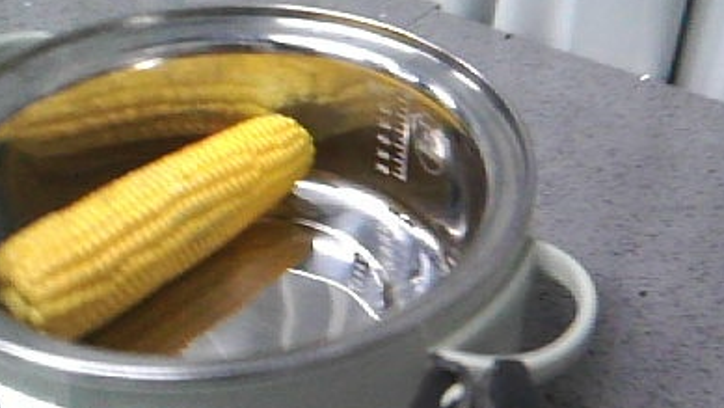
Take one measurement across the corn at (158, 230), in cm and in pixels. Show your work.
Actual size ≈ 4.8 cm
Edge pixels: (130, 174), (181, 273)
Size in the image = √((181 − 130)² + (273 − 174)²) = 111 px
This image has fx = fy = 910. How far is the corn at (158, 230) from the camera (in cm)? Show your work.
Depth = focal length × actual size ÷ size in the image = 910 × 4.8 ÷ 111 = 39.4 cm
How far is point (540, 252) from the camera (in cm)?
34.2
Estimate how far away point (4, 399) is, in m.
0.268
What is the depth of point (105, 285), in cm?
36.2
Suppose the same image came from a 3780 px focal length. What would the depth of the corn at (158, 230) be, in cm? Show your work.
Depth = focal length × actual size ÷ size in the image = 3780 × 4.8 ÷ 111 = 163.5 cm
